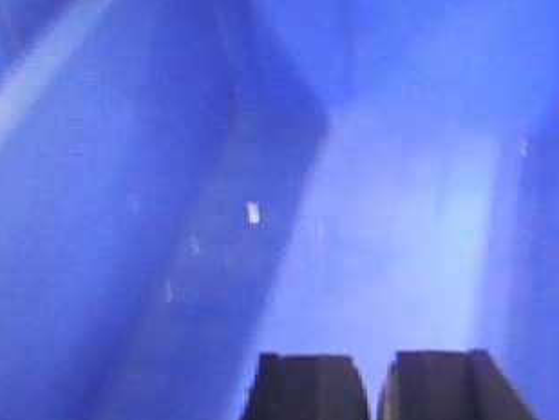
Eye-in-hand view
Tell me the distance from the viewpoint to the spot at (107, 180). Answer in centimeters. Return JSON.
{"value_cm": 46.5}
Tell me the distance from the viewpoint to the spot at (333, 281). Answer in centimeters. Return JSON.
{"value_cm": 51.8}
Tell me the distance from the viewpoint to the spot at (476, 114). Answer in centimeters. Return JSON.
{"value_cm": 58.2}
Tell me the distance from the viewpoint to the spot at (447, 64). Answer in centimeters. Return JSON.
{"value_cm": 56.2}
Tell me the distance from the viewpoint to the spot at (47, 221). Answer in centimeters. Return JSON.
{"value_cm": 41.6}
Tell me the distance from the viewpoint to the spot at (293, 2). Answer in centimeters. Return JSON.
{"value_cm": 56.2}
